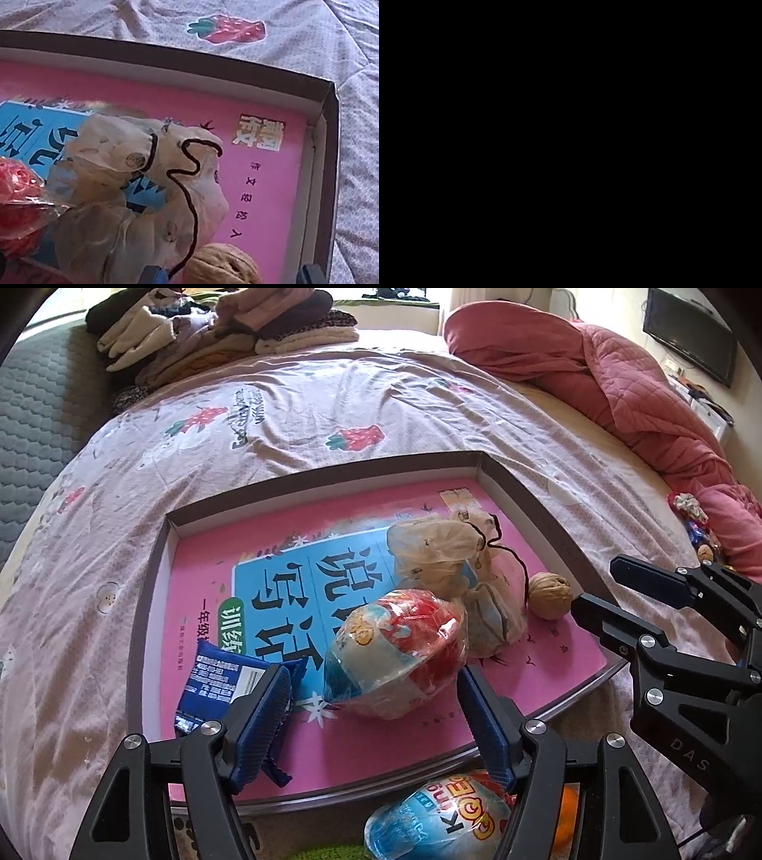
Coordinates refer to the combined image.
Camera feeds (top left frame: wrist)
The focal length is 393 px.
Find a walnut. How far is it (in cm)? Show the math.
Pixel: (225, 282)
Opposite edges: (181, 282), (263, 282)
Apparent size = 263 - 181 = 82 px
Physical size ≈ 3.4 cm
Distance = focal length × physical size / apparent size = 393 × 3.4 / 82 = 16.3 cm
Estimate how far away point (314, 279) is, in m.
0.107
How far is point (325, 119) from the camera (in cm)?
25.3
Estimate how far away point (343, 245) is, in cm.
20.4
